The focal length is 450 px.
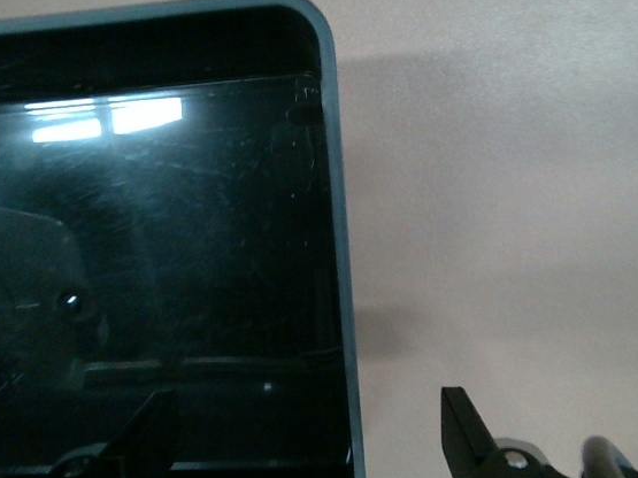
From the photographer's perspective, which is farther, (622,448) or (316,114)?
(622,448)

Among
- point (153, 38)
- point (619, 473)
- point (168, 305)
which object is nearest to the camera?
point (619, 473)

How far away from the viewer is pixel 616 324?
0.232 meters

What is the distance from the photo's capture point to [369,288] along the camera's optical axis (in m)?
0.240

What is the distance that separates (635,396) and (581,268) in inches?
3.41

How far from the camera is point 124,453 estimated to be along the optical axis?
0.383 feet

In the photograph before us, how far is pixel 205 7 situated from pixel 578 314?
0.230 m

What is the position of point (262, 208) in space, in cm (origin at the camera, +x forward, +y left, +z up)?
(22.7, 2.8, 1.5)

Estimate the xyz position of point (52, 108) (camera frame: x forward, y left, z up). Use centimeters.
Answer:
(22.4, 13.2, 6.5)

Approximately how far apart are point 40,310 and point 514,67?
281 mm

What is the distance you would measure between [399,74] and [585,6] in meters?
0.089

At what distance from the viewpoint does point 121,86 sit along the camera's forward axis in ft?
0.715

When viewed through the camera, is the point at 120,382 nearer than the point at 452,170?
No

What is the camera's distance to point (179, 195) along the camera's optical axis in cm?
22.9

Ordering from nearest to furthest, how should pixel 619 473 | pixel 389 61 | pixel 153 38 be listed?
pixel 619 473 < pixel 153 38 < pixel 389 61

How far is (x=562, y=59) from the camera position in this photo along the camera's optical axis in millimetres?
201

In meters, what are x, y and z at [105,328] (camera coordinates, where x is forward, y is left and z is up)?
(0.254, 0.120, -0.050)

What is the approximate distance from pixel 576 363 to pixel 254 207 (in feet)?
0.644

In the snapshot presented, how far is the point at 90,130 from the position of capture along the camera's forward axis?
0.225 m

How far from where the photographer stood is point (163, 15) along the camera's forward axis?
0.507 ft

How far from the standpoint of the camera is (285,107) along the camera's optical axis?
0.212 m

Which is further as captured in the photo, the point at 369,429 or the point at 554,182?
the point at 369,429

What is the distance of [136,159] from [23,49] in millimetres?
64
